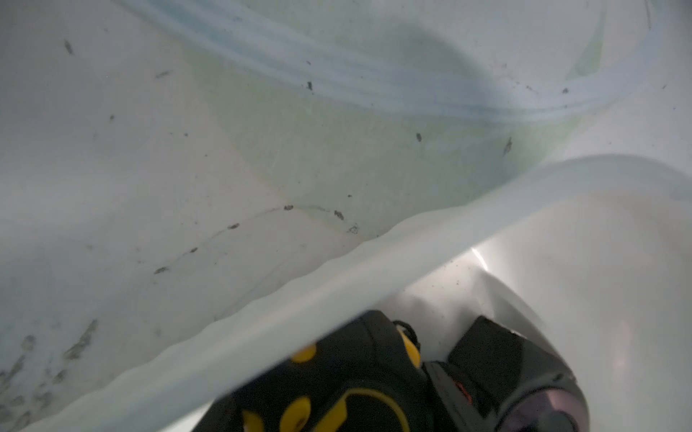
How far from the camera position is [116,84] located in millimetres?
81

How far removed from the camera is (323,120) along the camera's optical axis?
96 millimetres

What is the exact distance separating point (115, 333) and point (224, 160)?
0.071 m

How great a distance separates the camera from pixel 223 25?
0.086 metres

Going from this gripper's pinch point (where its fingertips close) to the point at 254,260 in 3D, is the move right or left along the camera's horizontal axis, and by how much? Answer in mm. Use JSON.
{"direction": "left", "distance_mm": 33}

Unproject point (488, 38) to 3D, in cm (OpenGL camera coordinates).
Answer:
(6.6, 7.9, -10.6)

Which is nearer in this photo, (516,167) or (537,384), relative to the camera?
(537,384)

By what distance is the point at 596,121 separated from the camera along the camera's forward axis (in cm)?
12.3

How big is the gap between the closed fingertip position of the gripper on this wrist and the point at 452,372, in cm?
5.1

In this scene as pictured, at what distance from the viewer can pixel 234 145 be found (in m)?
0.090

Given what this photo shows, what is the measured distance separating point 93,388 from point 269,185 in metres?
0.094

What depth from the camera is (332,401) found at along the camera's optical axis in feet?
0.247

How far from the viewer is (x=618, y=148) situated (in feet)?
0.418

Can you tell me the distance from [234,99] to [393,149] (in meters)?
0.064

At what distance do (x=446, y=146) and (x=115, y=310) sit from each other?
0.473 feet

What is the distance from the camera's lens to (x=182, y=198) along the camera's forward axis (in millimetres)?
88

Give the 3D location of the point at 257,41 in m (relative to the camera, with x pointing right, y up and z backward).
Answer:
(-0.029, 0.065, -0.088)

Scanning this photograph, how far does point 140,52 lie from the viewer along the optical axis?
0.267 ft

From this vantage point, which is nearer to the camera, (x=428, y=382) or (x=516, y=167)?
(x=428, y=382)

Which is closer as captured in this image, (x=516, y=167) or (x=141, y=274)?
(x=141, y=274)

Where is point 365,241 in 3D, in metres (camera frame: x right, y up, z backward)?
(0.012, -0.004, -0.104)

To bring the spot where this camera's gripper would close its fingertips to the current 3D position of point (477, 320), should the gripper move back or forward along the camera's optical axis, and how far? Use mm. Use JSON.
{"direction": "forward", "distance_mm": 19}

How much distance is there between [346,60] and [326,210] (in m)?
0.056

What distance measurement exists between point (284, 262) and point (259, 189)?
1.12 inches

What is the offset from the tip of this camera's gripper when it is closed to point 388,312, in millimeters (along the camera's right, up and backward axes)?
(22, 17, -13)
